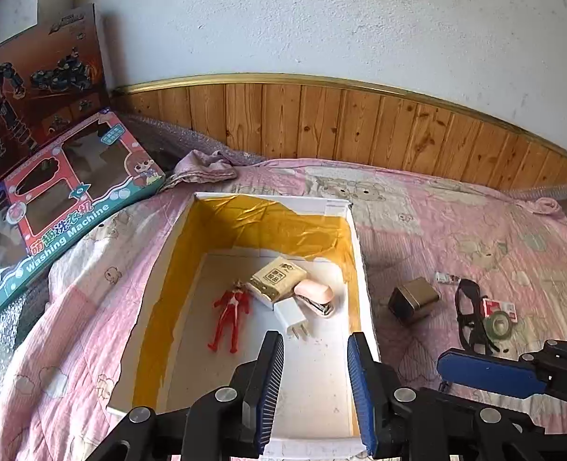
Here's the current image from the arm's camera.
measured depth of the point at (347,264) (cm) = 37
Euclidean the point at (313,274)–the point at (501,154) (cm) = 65
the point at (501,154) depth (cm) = 62
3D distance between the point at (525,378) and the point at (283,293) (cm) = 32
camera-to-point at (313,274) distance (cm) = 44
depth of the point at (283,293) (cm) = 39
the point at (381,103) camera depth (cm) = 61
